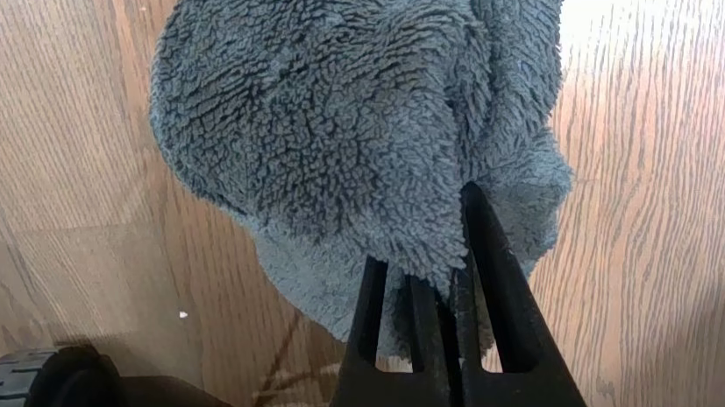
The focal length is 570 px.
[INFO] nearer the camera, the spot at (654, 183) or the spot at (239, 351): The spot at (654, 183).
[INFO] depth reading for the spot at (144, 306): 21 in.
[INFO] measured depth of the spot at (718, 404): 21 in.
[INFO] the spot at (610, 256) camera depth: 19 in.
